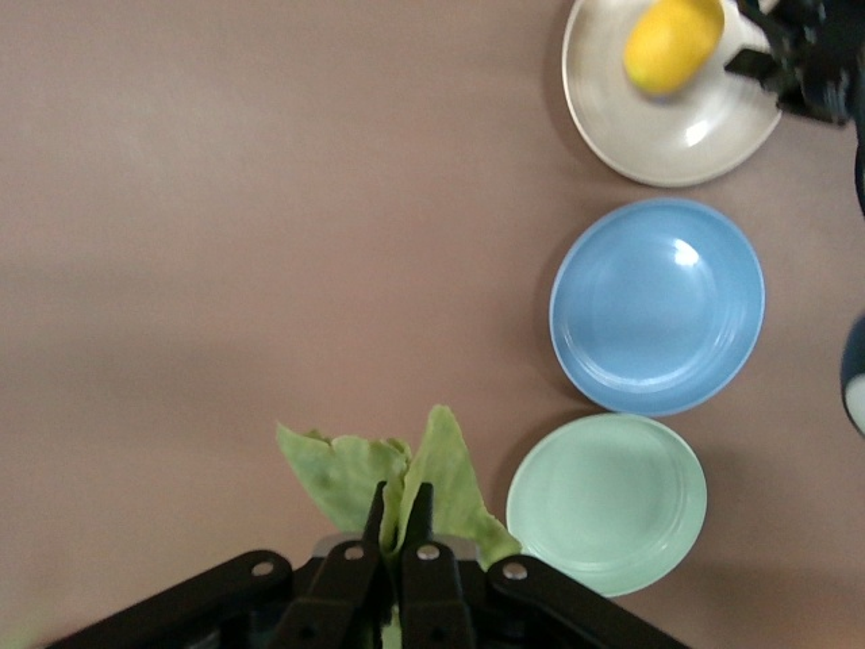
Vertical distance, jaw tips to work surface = 33.1 cm
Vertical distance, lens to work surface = 47.9 cm
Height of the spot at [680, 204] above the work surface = 2.1 cm
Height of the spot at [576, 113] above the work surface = 2.0 cm
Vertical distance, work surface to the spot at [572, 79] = 1.6 cm
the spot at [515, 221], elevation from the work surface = 0.0 cm
